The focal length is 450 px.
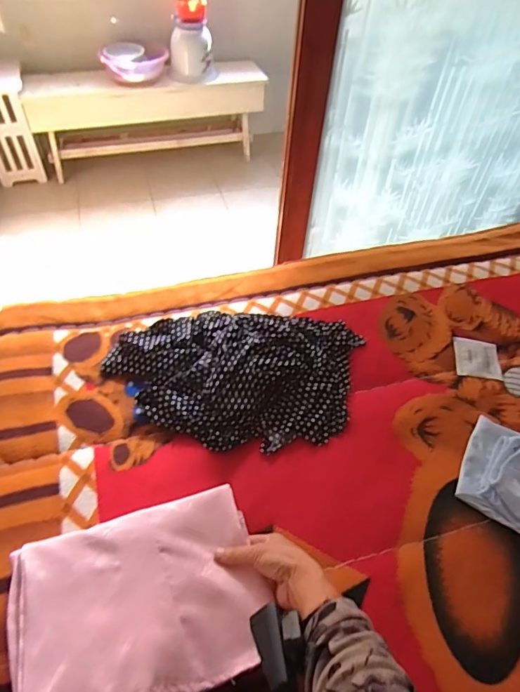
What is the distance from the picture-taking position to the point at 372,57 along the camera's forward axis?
856mm

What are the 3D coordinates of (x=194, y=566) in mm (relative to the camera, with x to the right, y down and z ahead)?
(-72, 243, 489)

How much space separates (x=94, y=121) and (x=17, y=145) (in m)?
0.326

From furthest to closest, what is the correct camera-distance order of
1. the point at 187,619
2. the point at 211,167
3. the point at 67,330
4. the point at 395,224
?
the point at 211,167 > the point at 395,224 > the point at 67,330 > the point at 187,619

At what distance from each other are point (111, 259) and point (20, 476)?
1.394 meters

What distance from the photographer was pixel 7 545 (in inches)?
20.43

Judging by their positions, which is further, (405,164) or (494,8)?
(405,164)

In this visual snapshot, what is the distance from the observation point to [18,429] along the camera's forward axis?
607mm

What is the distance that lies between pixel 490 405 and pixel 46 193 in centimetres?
188.2

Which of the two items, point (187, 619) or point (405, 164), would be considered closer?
point (187, 619)

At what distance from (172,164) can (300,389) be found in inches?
68.64

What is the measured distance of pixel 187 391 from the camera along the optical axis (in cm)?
65.8

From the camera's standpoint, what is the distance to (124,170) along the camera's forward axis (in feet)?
6.600

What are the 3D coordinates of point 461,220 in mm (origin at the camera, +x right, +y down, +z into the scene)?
(559, -348, 1237)

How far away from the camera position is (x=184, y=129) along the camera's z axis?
2023mm

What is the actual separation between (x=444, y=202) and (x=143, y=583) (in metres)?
1.126

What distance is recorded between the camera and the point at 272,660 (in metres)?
0.369

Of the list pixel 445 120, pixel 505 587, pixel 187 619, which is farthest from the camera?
pixel 445 120

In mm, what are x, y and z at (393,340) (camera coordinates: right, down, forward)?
(231, -10, 767)

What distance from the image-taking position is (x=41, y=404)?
0.642m

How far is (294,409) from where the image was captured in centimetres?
64.7

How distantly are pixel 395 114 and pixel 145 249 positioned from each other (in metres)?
1.190

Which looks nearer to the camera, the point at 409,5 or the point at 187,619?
the point at 187,619
